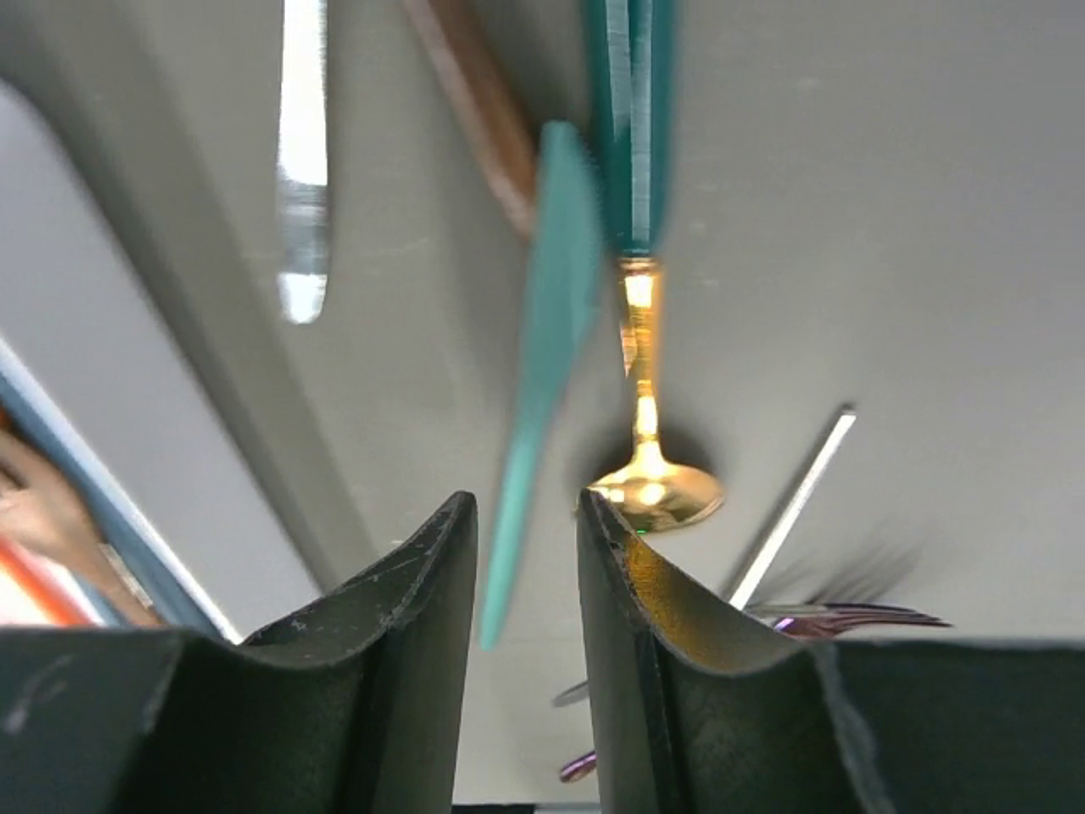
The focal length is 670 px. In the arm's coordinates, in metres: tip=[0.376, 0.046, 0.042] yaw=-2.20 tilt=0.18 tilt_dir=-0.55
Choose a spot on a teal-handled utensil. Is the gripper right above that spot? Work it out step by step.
Teal-handled utensil: at (567, 246)
Going straight down, the gripper lands at: (527, 443)
Offset right in the image ≈ 0.007 m
Offset up in the image ≈ 0.055 m
Image right, in the arm's axes = (cos(yaw), sin(yaw)) = (cos(-2.20), sin(-2.20)) = (-0.589, -0.808)
Image up, in the arm's axes = (-sin(yaw), cos(yaw)) = (0.808, -0.589)
Move = offset right × image right + offset up × image up = 0.007 × (-0.589, -0.808) + 0.055 × (0.808, -0.589) = (0.040, -0.038) m
Target = tip + move = (0.376, 0.046) + (0.040, -0.038) = (0.416, 0.008) m
Distance to move = √(0.040² + (-0.038)²) = 0.055 m
Lined up (within 0.02 m)? 0.055 ≥ 0.02, so no
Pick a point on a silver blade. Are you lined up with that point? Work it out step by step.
Silver blade: at (302, 100)
Going straight down, the gripper lands at: (527, 443)
Offset right in the image ≈ -0.039 m
Offset up in the image ≈ 0.078 m
Image right, in the arm's axes = (cos(yaw), sin(yaw)) = (cos(-2.20), sin(-2.20)) = (-0.589, -0.808)
Image up, in the arm's axes = (-sin(yaw), cos(yaw)) = (0.808, -0.589)
Move = offset right × image right + offset up × image up = -0.039 × (-0.589, -0.808) + 0.078 × (0.808, -0.589) = (0.086, -0.014) m
Target = tip + move = (0.376, 0.046) + (0.086, -0.014) = (0.462, 0.032) m
Distance to move = √(0.086² + (-0.014)²) = 0.087 m
Lined up (within 0.02 m)? 0.087 ≥ 0.02, so no
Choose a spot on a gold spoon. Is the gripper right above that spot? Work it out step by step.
Gold spoon: at (662, 496)
Going straight down, the gripper lands at: (527, 443)
Offset right in the image ≈ 0.035 m
Offset up in the image ≈ -0.017 m
Image right, in the arm's axes = (cos(yaw), sin(yaw)) = (cos(-2.20), sin(-2.20)) = (-0.589, -0.808)
Image up, in the arm's axes = (-sin(yaw), cos(yaw)) = (0.808, -0.589)
Move = offset right × image right + offset up × image up = 0.035 × (-0.589, -0.808) + (-0.017) × (0.808, -0.589) = (-0.034, -0.018) m
Target = tip + move = (0.376, 0.046) + (-0.034, -0.018) = (0.342, 0.028) m
Distance to move = √((-0.034)² + (-0.018)²) = 0.038 m
Lined up (within 0.02 m)? 0.038 ≥ 0.02, so no
